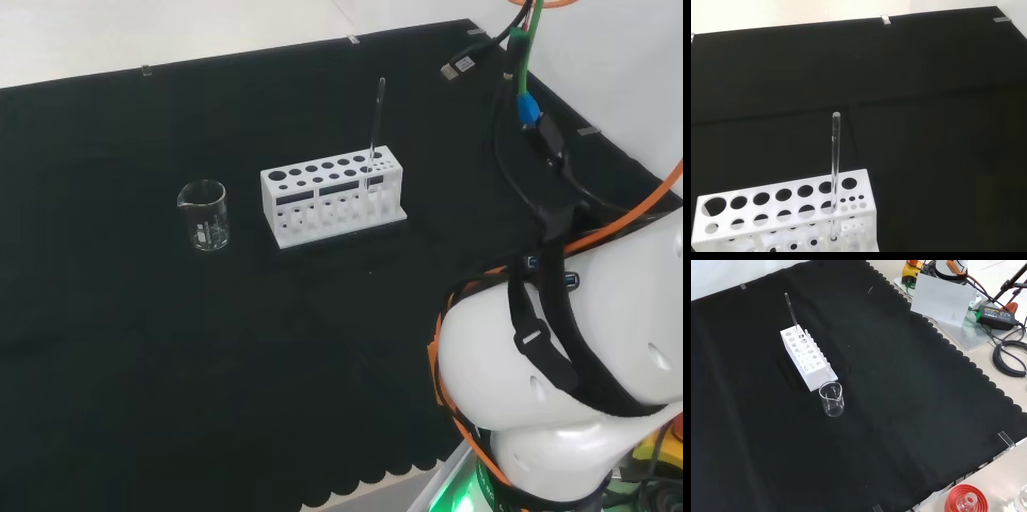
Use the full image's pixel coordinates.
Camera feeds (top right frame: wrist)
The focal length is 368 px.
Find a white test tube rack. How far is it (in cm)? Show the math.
Position in the image: (783, 225)
Edges: (692, 247), (876, 215)
Span in pixels = √((876 - 692)² + (247 - 215)²) = 187 px
Physical span ≈ 22.7 cm
Depth = focal length · physical span / span in pixels = 368 · 22.7 / 187 = 44.7 cm
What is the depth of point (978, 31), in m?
0.996
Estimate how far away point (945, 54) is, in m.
0.911
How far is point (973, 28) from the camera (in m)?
1.006
